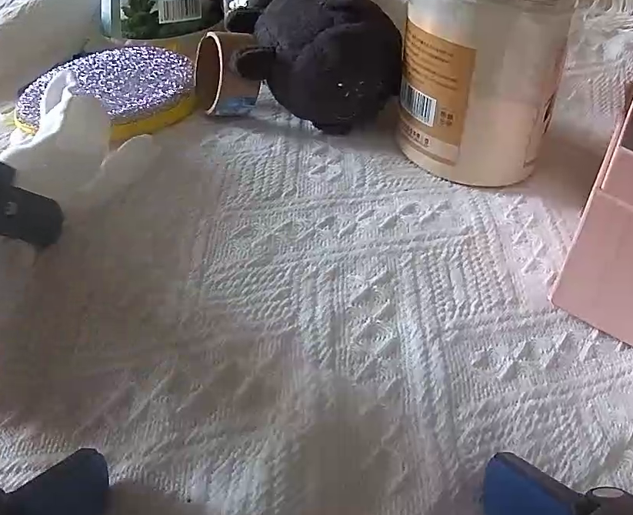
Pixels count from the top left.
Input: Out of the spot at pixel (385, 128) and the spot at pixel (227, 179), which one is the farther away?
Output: spot at pixel (385, 128)
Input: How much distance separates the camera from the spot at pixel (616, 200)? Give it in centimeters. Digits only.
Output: 15.9
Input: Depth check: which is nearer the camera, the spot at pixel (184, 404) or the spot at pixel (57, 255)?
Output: spot at pixel (184, 404)
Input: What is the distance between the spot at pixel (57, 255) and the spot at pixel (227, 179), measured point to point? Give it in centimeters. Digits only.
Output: 8.1
